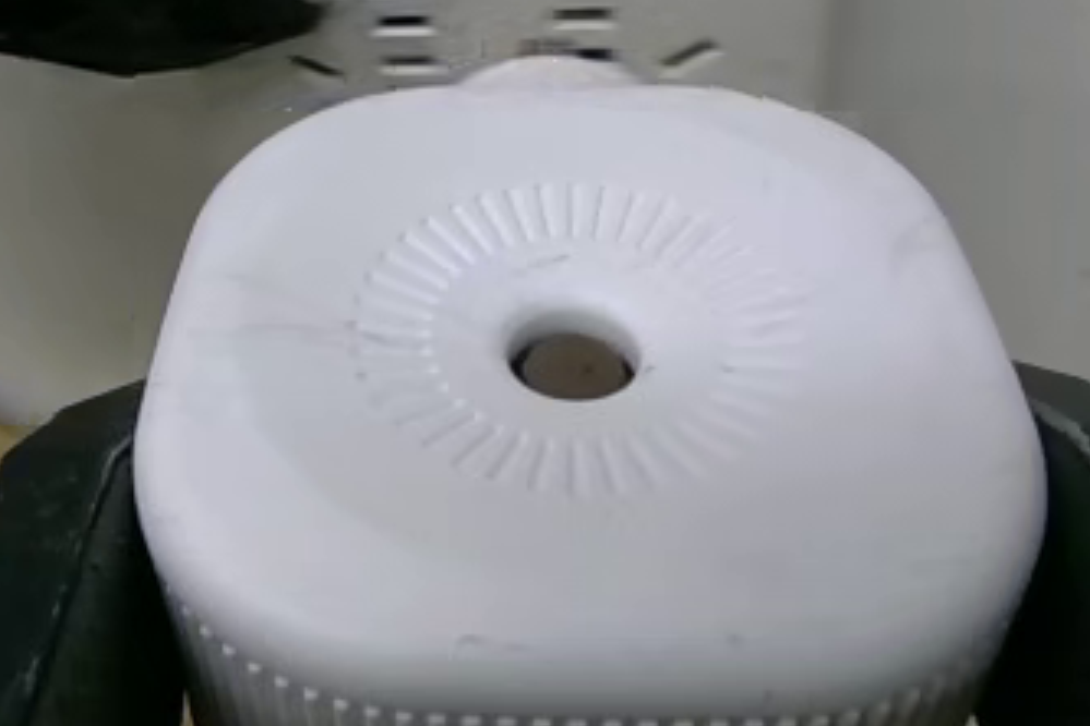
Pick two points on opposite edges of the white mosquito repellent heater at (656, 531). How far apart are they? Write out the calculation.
Real span ≈ 5.3 cm
Opposite edges: (186, 658), (1036, 429)
Span in pixels = √((1036 - 186)² + (658 - 429)²) = 880 px
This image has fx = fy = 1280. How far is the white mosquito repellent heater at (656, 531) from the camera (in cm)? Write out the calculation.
Depth = focal length × real span / span in pixels = 1280 × 5.3 / 880 = 7.7 cm
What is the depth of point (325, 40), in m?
0.198
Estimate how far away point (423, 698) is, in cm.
6.6
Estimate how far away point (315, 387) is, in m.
0.079
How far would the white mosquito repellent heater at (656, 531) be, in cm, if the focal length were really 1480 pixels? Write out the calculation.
Depth = focal length × real span / span in pixels = 1480 × 5.3 / 880 = 8.9 cm
